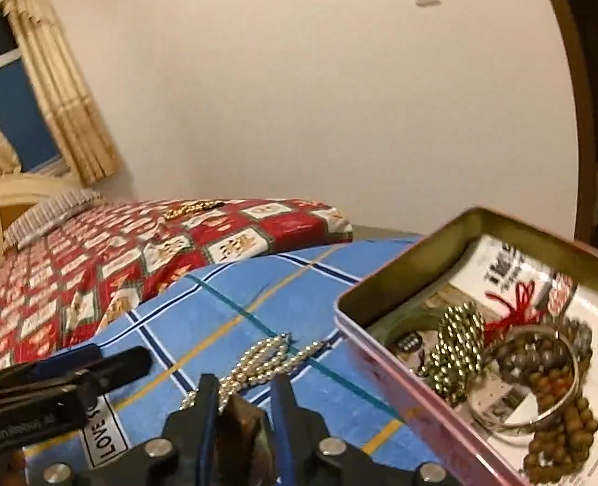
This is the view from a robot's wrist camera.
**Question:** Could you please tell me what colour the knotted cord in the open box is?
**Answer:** The knotted cord is red.

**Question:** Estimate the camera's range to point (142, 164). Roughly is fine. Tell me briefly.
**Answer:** Approximately 2122 millimetres.

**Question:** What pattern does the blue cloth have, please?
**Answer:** Plaid, with crossing stripes

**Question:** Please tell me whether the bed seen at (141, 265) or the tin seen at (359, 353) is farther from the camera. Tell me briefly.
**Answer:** The bed is the more distant one.

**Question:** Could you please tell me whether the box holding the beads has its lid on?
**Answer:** No, the box is open.

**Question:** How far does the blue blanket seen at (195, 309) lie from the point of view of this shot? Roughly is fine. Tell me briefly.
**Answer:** Roughly 288 millimetres from the viewpoint.

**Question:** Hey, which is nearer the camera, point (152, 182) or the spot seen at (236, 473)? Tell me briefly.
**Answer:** The spot seen at (236, 473) is nearer.

